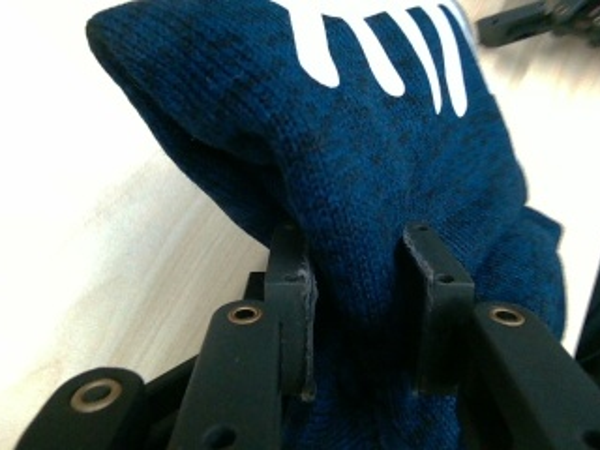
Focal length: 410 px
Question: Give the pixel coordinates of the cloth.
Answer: x=359, y=169

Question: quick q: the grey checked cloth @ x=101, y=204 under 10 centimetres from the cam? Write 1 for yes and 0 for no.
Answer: Not in frame

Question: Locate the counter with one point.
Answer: x=30, y=233

